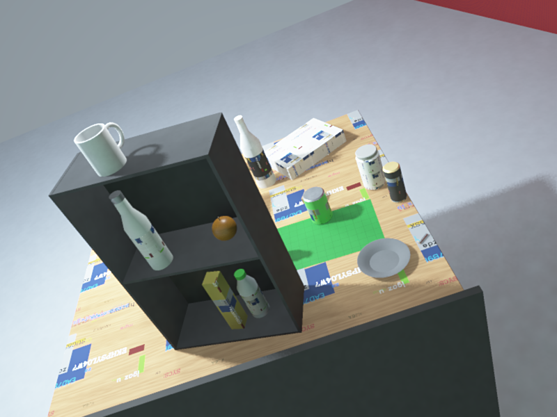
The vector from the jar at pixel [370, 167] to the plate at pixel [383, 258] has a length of 1 ft.
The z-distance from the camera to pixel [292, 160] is 6 ft.
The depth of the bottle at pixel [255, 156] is 6 ft.
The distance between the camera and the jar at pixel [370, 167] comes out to 5 ft.
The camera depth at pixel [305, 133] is 7 ft.
